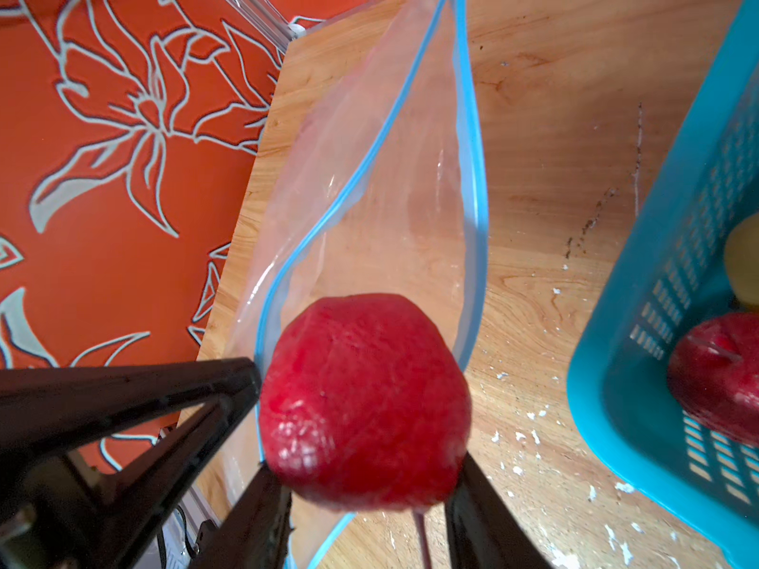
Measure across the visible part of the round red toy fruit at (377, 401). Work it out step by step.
Real size: about 5.4 cm
Edges: (260, 403), (471, 401)
Apparent size = sqrt((471 - 260)^2 + (403 - 401)^2) = 211 px
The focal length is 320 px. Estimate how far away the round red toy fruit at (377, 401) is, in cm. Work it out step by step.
Depth = focal length * real size / apparent size = 320 * 5.4 / 211 = 8.2 cm
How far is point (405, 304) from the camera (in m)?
0.097
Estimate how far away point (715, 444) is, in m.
0.154
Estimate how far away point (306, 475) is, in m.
0.072
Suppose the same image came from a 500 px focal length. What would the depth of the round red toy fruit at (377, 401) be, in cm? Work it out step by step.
Depth = focal length * real size / apparent size = 500 * 5.4 / 211 = 12.8 cm
